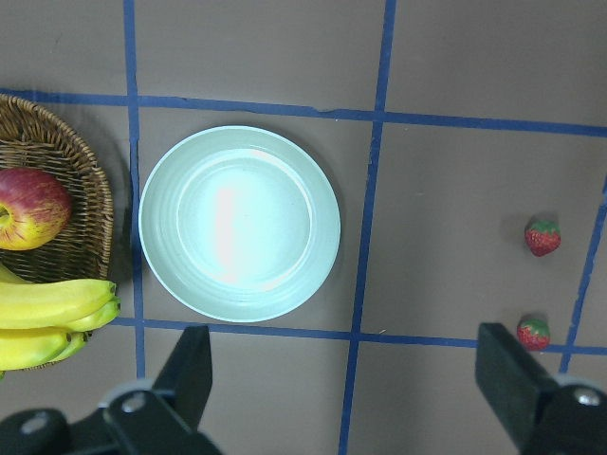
Question: Straight-line distance, gripper fingertips to the strawberry at (542, 236), in centimetres? Return JSON.
Answer: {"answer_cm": 34.8}

Question: Where is the plate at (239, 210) left-right relative to the gripper fingers, and how far, in centimetres? Return JSON. Positive means right.
Answer: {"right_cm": -9.0}

Question: In the approach direction, what's the distance between the fingertips and the plate, in centimetres? Return JSON.
Answer: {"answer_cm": 29.1}

